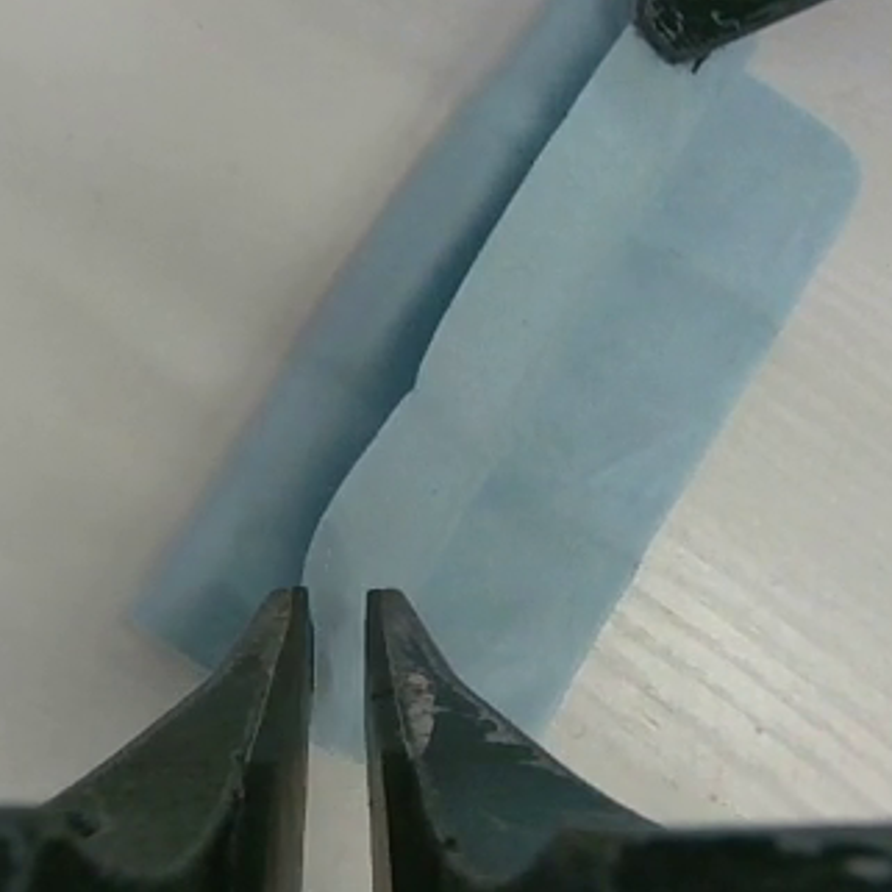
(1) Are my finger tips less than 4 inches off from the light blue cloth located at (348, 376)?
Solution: Yes.
